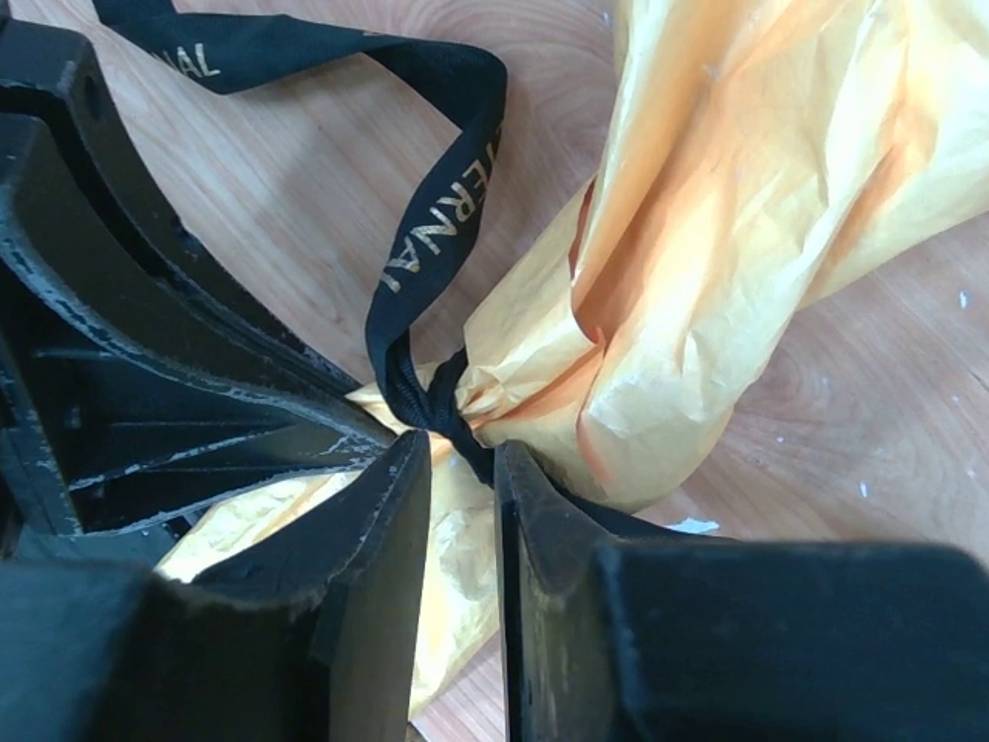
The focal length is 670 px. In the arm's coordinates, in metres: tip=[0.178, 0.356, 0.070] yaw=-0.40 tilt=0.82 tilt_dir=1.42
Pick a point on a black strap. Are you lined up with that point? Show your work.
Black strap: pixel (235, 53)
Spot straight below the gripper: (466, 442)
Offset right in the image ≈ -0.077 m
Offset up in the image ≈ 0.105 m
Image right, in the arm's axes = (cos(yaw), sin(yaw)) = (cos(-0.40), sin(-0.40)) = (0.921, -0.389)
Image up, in the arm's axes = (-sin(yaw), cos(yaw)) = (0.389, 0.921)
Move = offset right * image right + offset up * image up = -0.077 * (0.921, -0.389) + 0.105 * (0.389, 0.921) = (-0.030, 0.127) m
New position = tip + move = (0.178, 0.356) + (-0.030, 0.127) = (0.148, 0.483) m
Length of the move = sqrt((-0.030)^2 + 0.127^2) = 0.130 m
Lined up (within 0.02 m)? 0.130 >= 0.02, so no
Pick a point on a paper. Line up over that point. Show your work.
Paper: pixel (832, 124)
Spot straight below the gripper: (466, 442)
Offset right in the image ≈ 0.071 m
Offset up in the image ≈ 0.060 m
Image right, in the arm's axes = (cos(yaw), sin(yaw)) = (cos(-0.40), sin(-0.40)) = (0.921, -0.389)
Image up, in the arm's axes = (-sin(yaw), cos(yaw)) = (0.389, 0.921)
Move = offset right * image right + offset up * image up = 0.071 * (0.921, -0.389) + 0.060 * (0.389, 0.921) = (0.089, 0.028) m
New position = tip + move = (0.178, 0.356) + (0.089, 0.028) = (0.267, 0.384) m
Length of the move = sqrt(0.089^2 + 0.028^2) = 0.093 m
Already lined up (within 0.02 m)? 0.093 >= 0.02, so no
